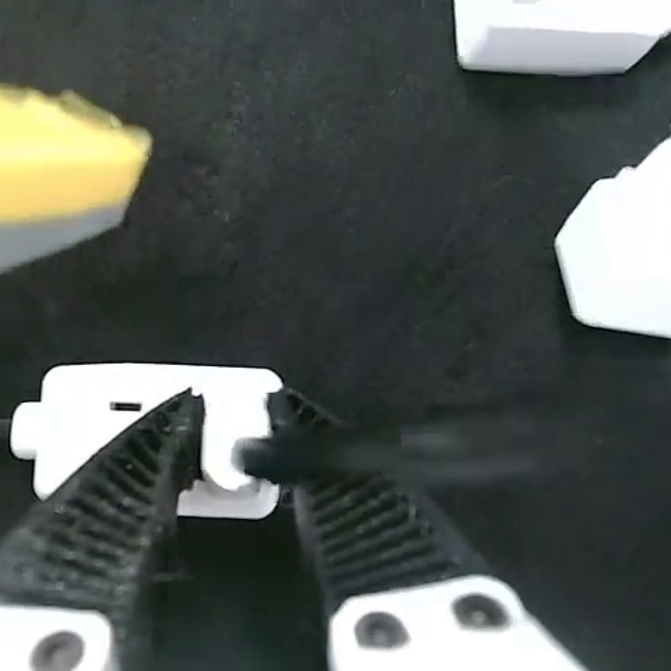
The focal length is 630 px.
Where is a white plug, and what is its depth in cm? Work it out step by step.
Position in the image: (505, 35)
Opposite edges: (456, 37), (663, 37)
Size in pixels = 663 - 456 = 207 px
True size ≈ 5.1 cm
Distance from the camera = focal length × true size / size in pixels = 630 × 5.1 / 207 = 15.5 cm
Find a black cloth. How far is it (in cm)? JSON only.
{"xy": [352, 203], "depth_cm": 16.0}
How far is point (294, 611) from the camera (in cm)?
13.9
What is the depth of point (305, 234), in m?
0.158
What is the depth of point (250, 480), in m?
0.117
